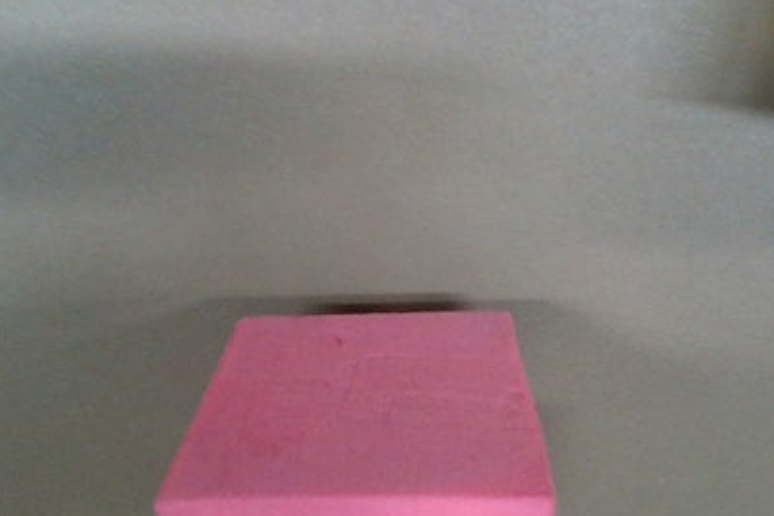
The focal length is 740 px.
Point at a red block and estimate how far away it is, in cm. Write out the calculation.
Position in the image: (355, 503)
Edges: (158, 508), (552, 508)
Apparent size = 552 - 158 = 394 px
Physical size ≈ 5.8 cm
Distance = focal length * physical size / apparent size = 740 * 5.8 / 394 = 10.9 cm
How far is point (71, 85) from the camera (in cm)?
16.7
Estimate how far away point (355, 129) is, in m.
0.169
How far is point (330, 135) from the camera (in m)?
0.170
